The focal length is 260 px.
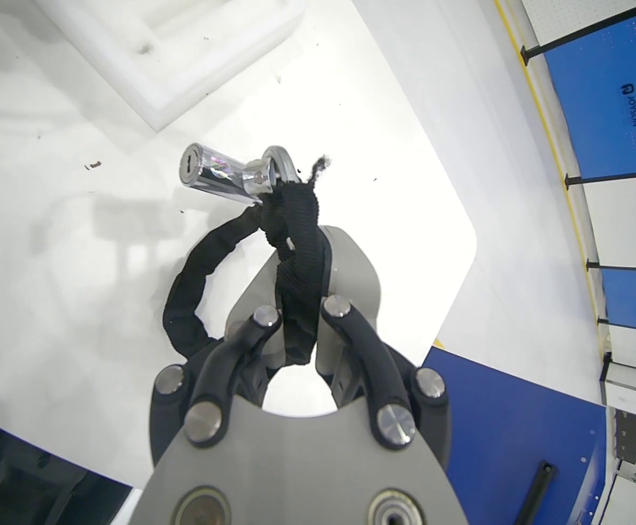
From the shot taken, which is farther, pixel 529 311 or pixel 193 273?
pixel 529 311

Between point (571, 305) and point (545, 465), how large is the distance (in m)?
3.597

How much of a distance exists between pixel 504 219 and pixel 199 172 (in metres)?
2.306

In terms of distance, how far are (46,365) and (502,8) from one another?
3003mm

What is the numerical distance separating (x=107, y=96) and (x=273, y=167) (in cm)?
21.8

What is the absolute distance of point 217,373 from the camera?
0.220 feet

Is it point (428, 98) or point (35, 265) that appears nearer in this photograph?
point (35, 265)

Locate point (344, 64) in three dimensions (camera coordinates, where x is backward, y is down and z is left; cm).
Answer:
(-31.9, -26.4, -3.5)

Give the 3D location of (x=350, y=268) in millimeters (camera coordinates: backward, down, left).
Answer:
(-88, 2, -10)

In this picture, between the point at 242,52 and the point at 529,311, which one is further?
the point at 529,311

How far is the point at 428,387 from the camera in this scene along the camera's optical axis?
0.072 metres

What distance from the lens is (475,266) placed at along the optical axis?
1.711 meters

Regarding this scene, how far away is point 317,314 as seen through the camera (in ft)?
0.298

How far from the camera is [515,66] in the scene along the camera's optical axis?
1854 millimetres

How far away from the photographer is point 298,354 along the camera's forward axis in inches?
4.08

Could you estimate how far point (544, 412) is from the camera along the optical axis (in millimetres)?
478

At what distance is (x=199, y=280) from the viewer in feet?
0.808
